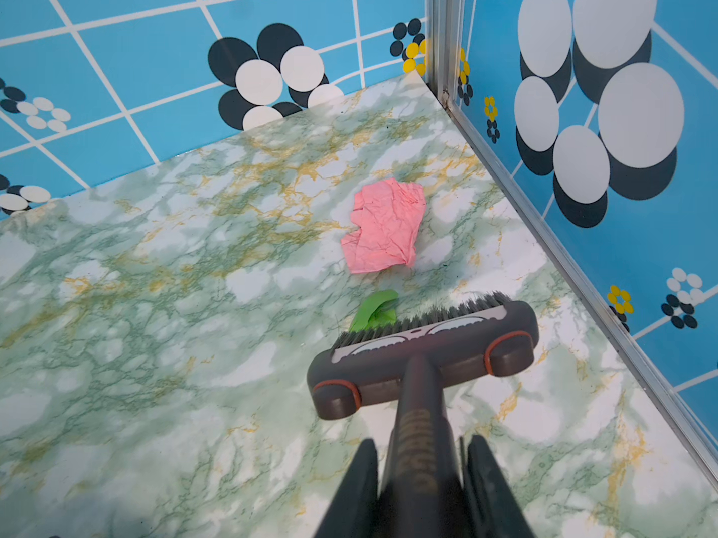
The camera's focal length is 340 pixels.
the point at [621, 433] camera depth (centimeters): 26
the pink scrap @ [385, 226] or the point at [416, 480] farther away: pink scrap @ [385, 226]
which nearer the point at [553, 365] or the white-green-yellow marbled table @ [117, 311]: point at [553, 365]
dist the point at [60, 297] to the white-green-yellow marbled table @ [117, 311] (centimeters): 7
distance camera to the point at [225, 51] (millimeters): 419
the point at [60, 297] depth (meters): 0.43
